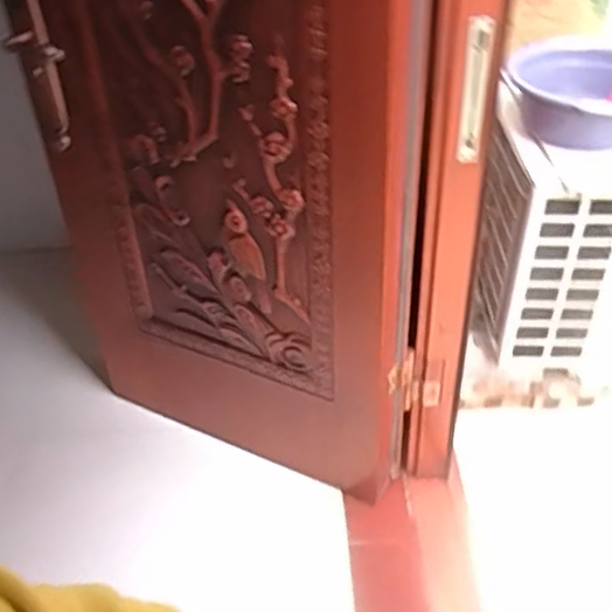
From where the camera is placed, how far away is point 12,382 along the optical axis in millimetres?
2231

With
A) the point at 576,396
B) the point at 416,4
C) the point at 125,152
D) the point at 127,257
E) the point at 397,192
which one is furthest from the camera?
the point at 576,396

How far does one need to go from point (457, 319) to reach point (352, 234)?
0.325 m

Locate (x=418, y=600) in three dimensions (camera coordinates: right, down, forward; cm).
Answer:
(25.2, 66.2, 175.2)

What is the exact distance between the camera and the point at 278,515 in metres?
1.834

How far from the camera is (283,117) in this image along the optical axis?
116.3cm

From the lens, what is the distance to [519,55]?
1.718 m

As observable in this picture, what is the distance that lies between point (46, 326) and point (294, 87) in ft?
4.742

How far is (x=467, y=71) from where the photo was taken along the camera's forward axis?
3.625ft

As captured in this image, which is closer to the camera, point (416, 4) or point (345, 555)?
point (416, 4)

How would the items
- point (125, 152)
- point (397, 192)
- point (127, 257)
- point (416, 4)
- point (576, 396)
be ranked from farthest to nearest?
point (576, 396) > point (127, 257) > point (125, 152) > point (397, 192) > point (416, 4)

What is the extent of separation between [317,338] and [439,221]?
0.343 metres

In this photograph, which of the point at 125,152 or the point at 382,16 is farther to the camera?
the point at 125,152

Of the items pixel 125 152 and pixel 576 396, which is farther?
pixel 576 396

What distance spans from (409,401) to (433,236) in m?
0.467

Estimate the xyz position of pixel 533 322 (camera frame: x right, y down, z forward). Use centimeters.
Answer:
(53.4, 3.6, 175.7)

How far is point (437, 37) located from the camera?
107.0 centimetres

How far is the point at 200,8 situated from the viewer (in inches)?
42.97

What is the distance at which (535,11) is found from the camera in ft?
5.922

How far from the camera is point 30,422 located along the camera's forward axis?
214.4 centimetres

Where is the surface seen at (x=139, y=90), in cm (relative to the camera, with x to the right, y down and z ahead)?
(-30.3, -39.1, 127.6)

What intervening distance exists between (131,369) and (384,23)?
4.422ft

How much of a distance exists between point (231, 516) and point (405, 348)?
69.1 cm
